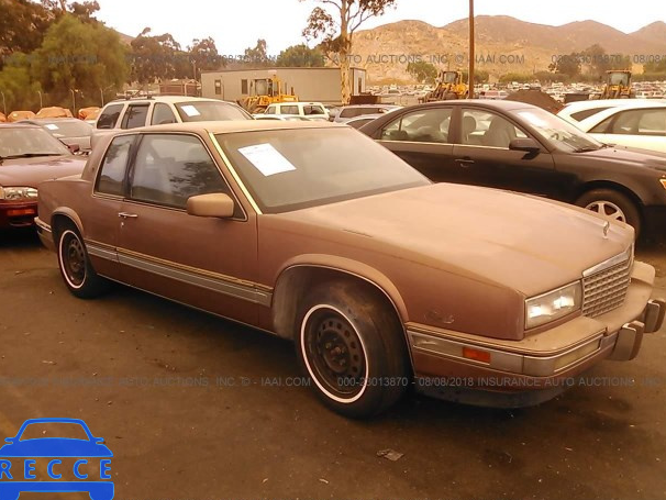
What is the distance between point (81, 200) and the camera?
502 cm

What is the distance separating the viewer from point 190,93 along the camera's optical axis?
5269 cm

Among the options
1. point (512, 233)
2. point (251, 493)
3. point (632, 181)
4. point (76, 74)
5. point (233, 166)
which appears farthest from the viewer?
point (76, 74)

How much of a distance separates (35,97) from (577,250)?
47.8m

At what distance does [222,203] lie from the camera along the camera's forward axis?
357cm

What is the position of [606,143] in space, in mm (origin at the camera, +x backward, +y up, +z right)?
(-7663, 1323, 3389)

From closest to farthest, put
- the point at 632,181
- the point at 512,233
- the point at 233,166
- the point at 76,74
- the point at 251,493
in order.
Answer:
the point at 251,493, the point at 512,233, the point at 233,166, the point at 632,181, the point at 76,74

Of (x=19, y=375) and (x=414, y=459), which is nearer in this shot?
(x=414, y=459)

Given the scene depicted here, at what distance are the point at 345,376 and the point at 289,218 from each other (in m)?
0.93

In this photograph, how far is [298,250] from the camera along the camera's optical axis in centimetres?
334

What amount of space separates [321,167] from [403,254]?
4.21 ft

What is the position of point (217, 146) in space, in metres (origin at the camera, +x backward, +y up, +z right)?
(-3.89, 0.65, -0.73)

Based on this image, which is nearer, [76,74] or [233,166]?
[233,166]

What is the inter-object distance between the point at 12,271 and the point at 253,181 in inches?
157

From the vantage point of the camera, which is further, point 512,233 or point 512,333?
point 512,233

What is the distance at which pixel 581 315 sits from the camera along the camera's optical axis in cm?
299

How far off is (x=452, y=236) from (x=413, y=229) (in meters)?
0.21

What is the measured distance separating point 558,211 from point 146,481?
269cm

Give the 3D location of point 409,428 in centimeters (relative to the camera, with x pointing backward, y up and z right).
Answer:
(-322, -93, 40)

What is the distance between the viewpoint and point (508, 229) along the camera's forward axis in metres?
3.26

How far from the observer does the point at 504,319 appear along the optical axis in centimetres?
270

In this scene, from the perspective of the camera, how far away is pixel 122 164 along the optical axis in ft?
15.4

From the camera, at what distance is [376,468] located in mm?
2858
